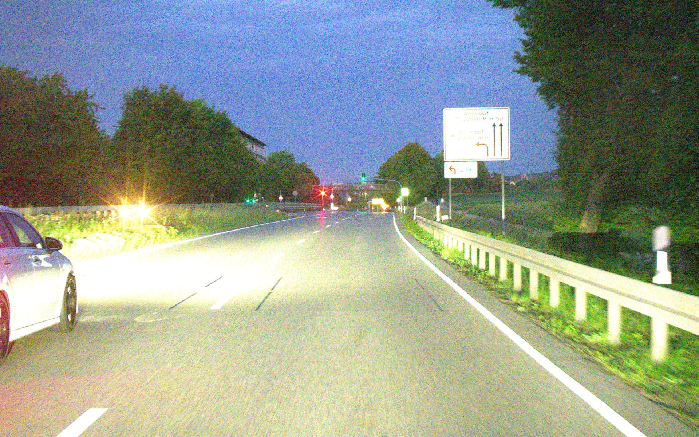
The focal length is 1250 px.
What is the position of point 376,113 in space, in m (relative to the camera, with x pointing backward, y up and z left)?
(-48.17, 3.88, -1.14)

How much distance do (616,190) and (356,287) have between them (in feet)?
30.9

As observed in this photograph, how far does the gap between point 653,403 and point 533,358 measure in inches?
101

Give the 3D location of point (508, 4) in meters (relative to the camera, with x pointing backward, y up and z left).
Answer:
(-28.85, 4.80, -3.72)

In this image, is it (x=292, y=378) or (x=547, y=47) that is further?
(x=547, y=47)

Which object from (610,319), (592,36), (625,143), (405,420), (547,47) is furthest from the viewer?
(547,47)

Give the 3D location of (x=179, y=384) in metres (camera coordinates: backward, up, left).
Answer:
(-9.96, -1.35, 1.34)

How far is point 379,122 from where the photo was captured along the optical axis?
4803 centimetres

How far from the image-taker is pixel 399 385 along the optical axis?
998 centimetres

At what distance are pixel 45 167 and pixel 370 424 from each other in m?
73.2

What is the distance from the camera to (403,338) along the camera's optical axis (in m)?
13.2

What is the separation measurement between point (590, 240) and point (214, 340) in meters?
16.4

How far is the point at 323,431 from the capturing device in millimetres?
7980

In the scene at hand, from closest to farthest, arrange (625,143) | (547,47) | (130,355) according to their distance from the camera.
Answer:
(130,355) → (625,143) → (547,47)

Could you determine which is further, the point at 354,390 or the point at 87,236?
the point at 87,236

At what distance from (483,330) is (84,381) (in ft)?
17.9

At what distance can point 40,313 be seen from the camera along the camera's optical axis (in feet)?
38.6

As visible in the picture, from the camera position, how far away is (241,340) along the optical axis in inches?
509

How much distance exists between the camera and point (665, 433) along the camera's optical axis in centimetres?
798

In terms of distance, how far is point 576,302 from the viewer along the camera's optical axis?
703 inches

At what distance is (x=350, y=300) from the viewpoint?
17682 millimetres

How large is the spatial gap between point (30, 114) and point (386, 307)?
215 ft

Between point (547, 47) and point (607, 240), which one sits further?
point (547, 47)
